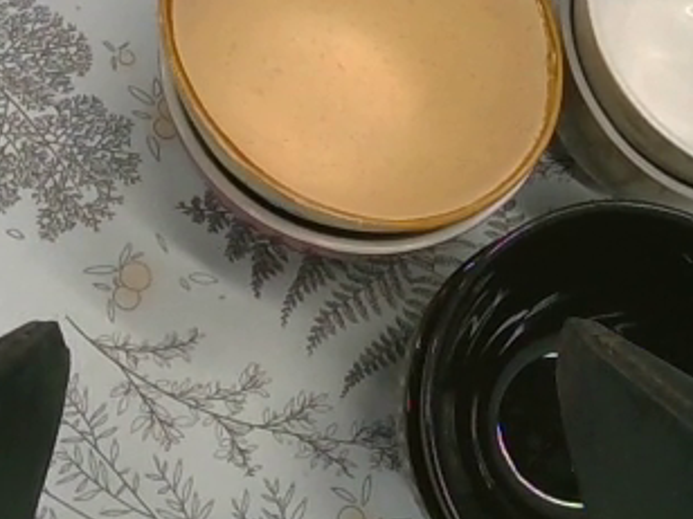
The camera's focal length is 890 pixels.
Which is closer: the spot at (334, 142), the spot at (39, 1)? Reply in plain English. The spot at (334, 142) is closer to the camera.
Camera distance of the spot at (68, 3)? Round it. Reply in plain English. Somewhere near 30 cm.
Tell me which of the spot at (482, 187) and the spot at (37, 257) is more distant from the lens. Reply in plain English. The spot at (37, 257) is further.
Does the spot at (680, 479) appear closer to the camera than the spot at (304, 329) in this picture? Yes.
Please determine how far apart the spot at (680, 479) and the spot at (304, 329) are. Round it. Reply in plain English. Somewhere around 20 cm.
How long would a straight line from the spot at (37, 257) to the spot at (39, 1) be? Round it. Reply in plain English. I get 9 cm.
